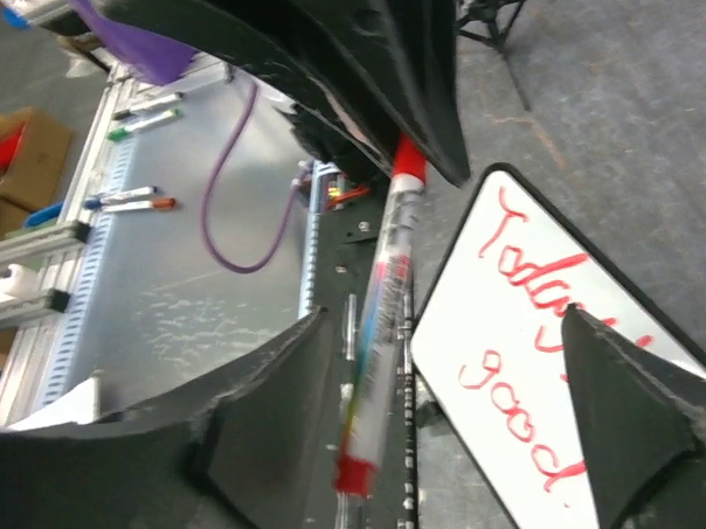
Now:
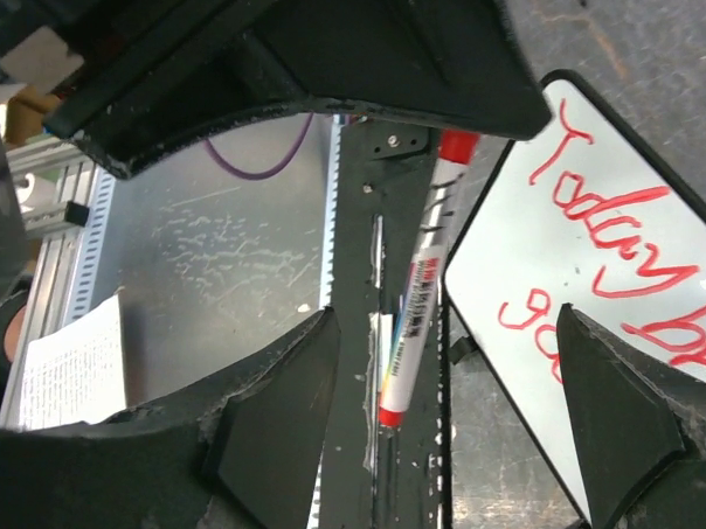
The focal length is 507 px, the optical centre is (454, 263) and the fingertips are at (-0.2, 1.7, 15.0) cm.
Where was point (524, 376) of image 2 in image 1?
[483, 433]
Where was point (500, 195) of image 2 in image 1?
[455, 268]
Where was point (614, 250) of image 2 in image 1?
[549, 310]
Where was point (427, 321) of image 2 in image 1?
[392, 373]
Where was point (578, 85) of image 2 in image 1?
[513, 175]
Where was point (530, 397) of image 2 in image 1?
[490, 453]
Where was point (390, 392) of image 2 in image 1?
[360, 437]
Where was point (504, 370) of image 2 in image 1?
[465, 430]
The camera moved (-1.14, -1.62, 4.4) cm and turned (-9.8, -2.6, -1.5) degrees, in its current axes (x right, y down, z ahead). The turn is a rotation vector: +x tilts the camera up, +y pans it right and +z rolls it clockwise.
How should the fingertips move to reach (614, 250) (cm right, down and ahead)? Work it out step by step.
In image 1: (549, 310)
Lens distortion: small
Without the rotation = (549, 310) rotated by (9.8, 2.6, 1.5) degrees = (573, 226)
Parallax in x = 573 - 614 = -41 px
Pixels from centre = 573 - 454 = 119 px
Depth = (focal length × move right - pixels from centre × move ahead) / parallax = (507 × (-1.14) - 119 × 4.4) / (-41) = (-577.98 - 523.6) / (-41) = -1101.58 / (-41) = 26.9 cm
Right of the camera = (x - centre x) × depth / focal length = (614 - 454) × 26.9 / 507 = 8.5 cm
Down from the camera = (y - centre y) × depth / focal length = (250 - 263) × 26.9 / 507 = -0.7 cm
From the fingertips = (right, down, depth) - fingertips = (8.5, -0.7, 26.9) - (-0.2, 1.7, 15.0) = (8.7, -2.4, 11.9) cm
Between the fingers? no
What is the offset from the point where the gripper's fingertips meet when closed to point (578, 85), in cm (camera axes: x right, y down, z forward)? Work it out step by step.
In image 1: (513, 175)
Lens distortion: small
Without the rotation = (513, 175) rotated by (9.8, 2.6, 1.5) degrees = (543, 83)
Parallax in x = 543 - 578 = -35 px
Pixels from centre = 543 - 454 = 89 px
Depth = (focal length × move right - pixels from centre × move ahead) / parallax = (507 × (-1.14) - 89 × 4.4) / (-35) = (-577.98 - 391.6) / (-35) = -969.58 / (-35) = 27.7 cm
Right of the camera = (x - centre x) × depth / focal length = (578 - 454) × 27.7 / 507 = 6.8 cm
Down from the camera = (y - centre y) × depth / focal length = (85 - 263) × 27.7 / 507 = -9.7 cm
From the fingertips = (right, down, depth) - fingertips = (6.8, -9.7, 27.7) - (-0.2, 1.7, 15.0) = (7.0, -11.4, 12.7) cm
Between the fingers? no
